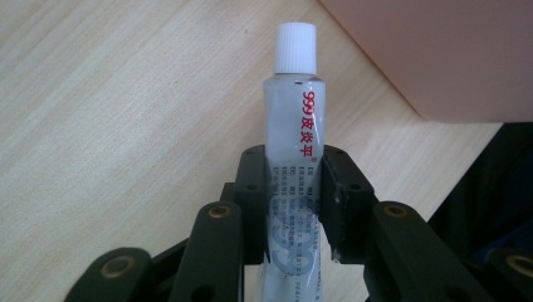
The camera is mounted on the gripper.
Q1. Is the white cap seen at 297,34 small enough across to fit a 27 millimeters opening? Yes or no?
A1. Yes

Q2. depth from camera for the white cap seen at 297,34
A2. 87 millimeters

